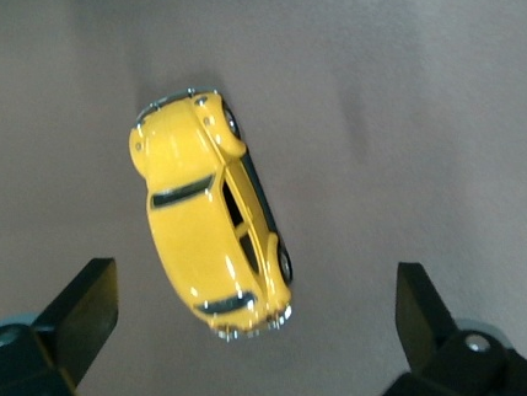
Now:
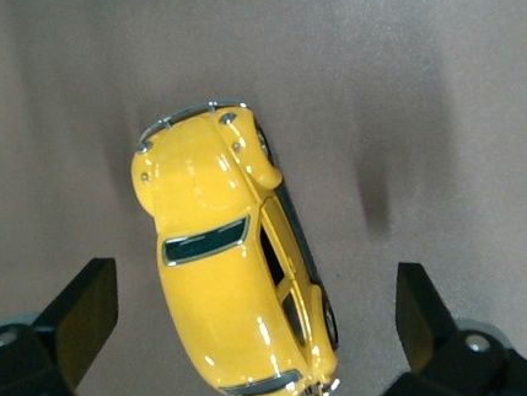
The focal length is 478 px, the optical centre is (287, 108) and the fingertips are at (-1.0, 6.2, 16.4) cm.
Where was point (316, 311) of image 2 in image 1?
[271, 251]
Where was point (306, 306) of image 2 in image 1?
[262, 246]
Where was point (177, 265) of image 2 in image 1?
[160, 209]
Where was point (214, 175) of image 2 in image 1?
[189, 144]
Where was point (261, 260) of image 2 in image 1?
[222, 205]
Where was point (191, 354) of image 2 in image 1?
[170, 276]
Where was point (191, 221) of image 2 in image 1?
[172, 179]
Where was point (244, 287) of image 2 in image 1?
[209, 225]
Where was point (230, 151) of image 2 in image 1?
[202, 126]
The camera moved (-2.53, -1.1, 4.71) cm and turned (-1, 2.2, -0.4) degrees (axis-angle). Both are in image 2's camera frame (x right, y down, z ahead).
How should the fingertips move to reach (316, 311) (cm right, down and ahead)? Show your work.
Match in image 1: (271, 251)
Lens distortion: small
With the camera's turn undone = (271, 251) rotated by (1, -2.2, 0.4) degrees = (252, 242)
Parallax in y = 242 − 311 = -69 px
Pixels from centre = 242 − 108 = 134 px
Depth = (focal length × move down − pixels from centre × move ahead) ÷ parallax = (478 × (-1.1) − 134 × 4.71) ÷ (-69) = (-525.8 − 631.14) ÷ (-69) = -1156.94 ÷ (-69) = 16.8 cm
Right of the camera = (x − centre x) × depth ÷ focal length = (316 − 287) × 16.8 ÷ 478 = 1.0 cm
Down from the camera = (y − centre y) × depth ÷ focal length = (311 − 108) × 16.8 ÷ 478 = 7.1 cm
Offset = (right, down, depth) − fingertips = (1.0, 7.1, 16.8) − (-1.0, 6.2, 16.4) = (2.0, 0.9, 0.4) cm
Would closing now pinch that exact spot? maybe
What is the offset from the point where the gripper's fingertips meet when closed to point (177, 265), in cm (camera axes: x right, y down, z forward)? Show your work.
Match in image 1: (160, 209)
Lens distortion: small
With the camera's turn undone = (160, 209) rotated by (1, -2.2, 0.4) degrees = (140, 200)
Parallax in y = 200 − 265 = -65 px
Pixels from centre = 200 − 108 = 92 px
Depth = (focal length × move down − pixels from centre × move ahead) ÷ parallax = (478 × (-1.1) − 92 × 4.71) ÷ (-65) = (-525.8 − 433.32) ÷ (-65) = -959.12 ÷ (-65) = 14.8 cm
Right of the camera = (x − centre x) × depth ÷ focal length = (177 − 287) × 14.8 ÷ 478 = -3.4 cm
Down from the camera = (y − centre y) × depth ÷ focal length = (265 − 108) × 14.8 ÷ 478 = 4.9 cm
Offset = (right, down, depth) − fingertips = (-3.4, 4.9, 14.8) − (-1.0, 6.2, 16.4) = (-2.4, -1.3, -1.6) cm
Would closing now pinch that exact spot? maybe
